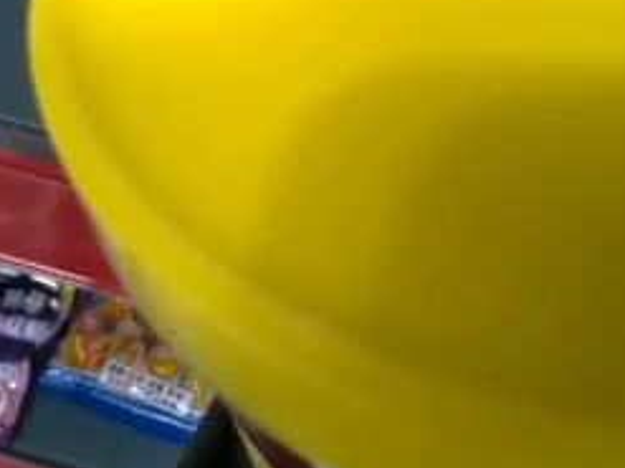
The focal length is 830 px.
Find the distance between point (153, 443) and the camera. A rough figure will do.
About 63 centimeters
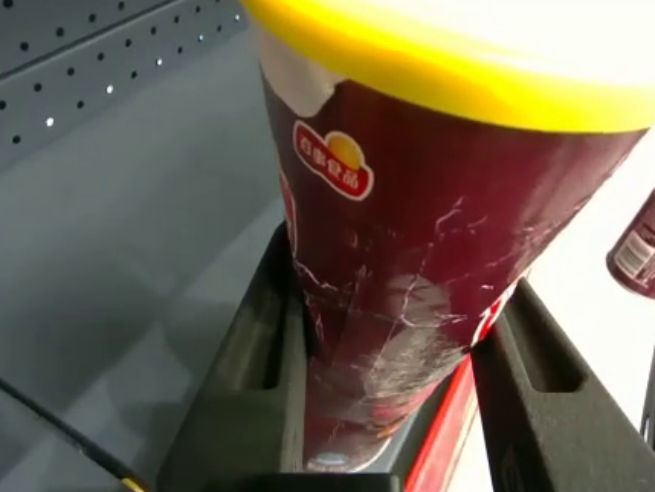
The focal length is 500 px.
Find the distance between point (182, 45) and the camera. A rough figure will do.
About 43 centimeters
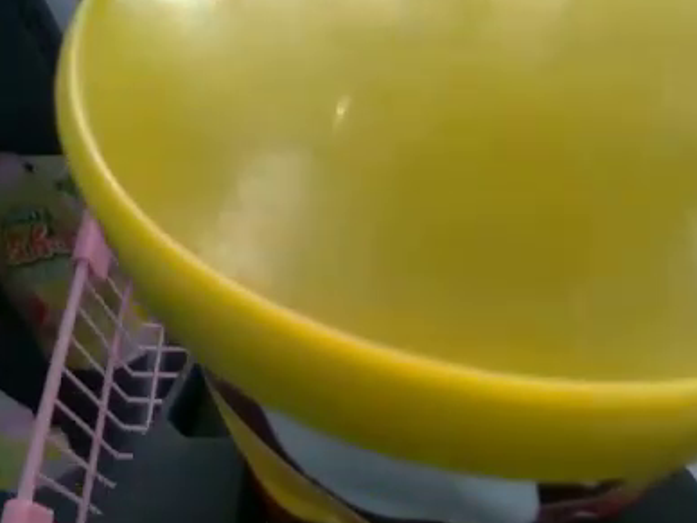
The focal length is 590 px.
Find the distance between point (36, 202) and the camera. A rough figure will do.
About 46 centimeters
